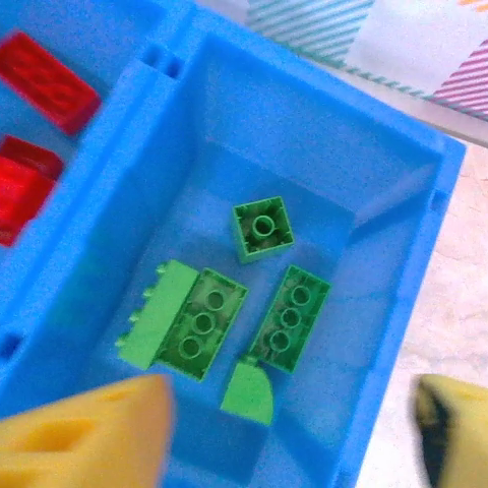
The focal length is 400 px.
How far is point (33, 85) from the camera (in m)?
0.25
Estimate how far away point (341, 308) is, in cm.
24.0
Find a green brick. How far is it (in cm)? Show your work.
Position in the image: (286, 329)
Edge pixels: (270, 363), (311, 274)
Span in pixels = √((311 - 270)² + (363 - 274)²) = 98 px
Real span ≈ 6.3 cm
Depth = focal length · real span / span in pixels = 400 · 6.3 / 98 = 25.7 cm
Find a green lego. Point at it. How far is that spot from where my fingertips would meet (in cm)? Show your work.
Where the fingertips would meet: pixel (291, 395), depth ≈ 9.3 cm
Green lego: pixel (261, 224), depth ≈ 25.1 cm
Forward = object depth - fingertip depth = 25.1 - 9.3 = 15.8 cm
Right of the fingertips ≈ -1.6 cm
Down from the fingertips ≈ -4.8 cm
Total distance = √(forward² + right² + down²) = √(15.8² + (-1.6)² + (-4.8)²) = 16.6 cm
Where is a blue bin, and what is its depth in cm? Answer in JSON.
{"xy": [236, 122], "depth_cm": 24.9}
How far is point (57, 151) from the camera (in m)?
0.27
